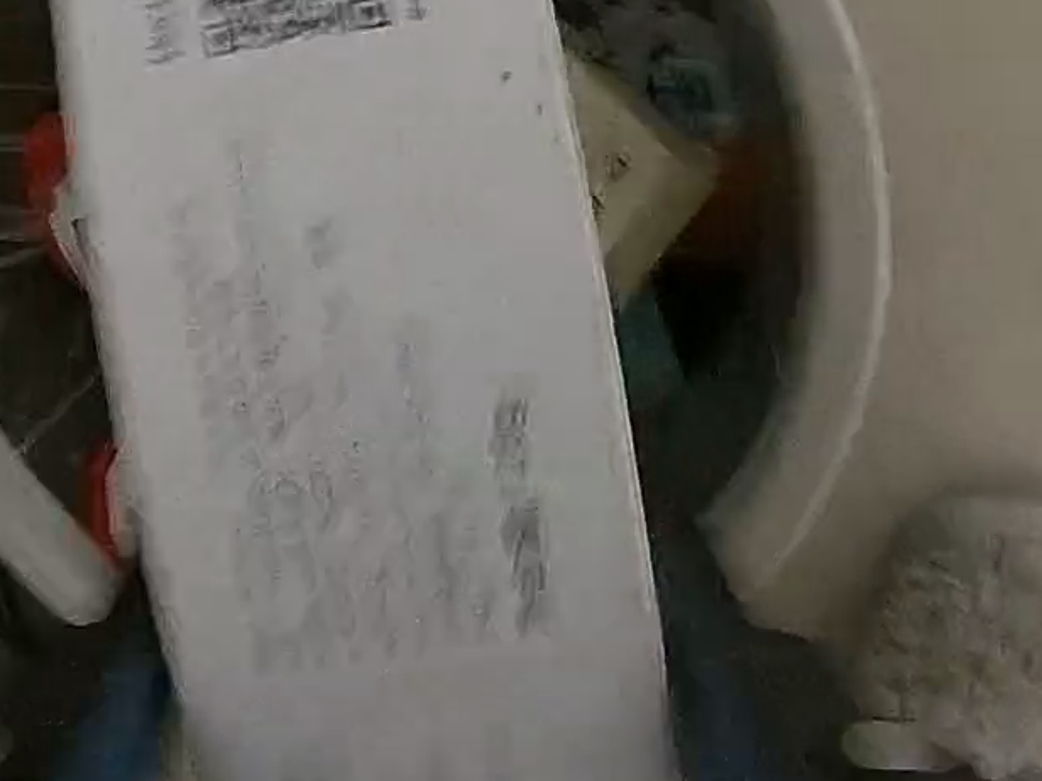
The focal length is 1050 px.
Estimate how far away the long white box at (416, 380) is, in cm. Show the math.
Real size: about 4.3 cm
Opposite edges: (115, 431), (614, 348)
Size in the image = sqrt((614 - 115)^2 + (431 - 348)^2) = 506 px
Depth = focal length * real size / size in the image = 1050 * 4.3 / 506 = 8.9 cm
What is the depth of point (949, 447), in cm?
40.7
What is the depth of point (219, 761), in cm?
8.7
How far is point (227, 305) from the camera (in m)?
0.086
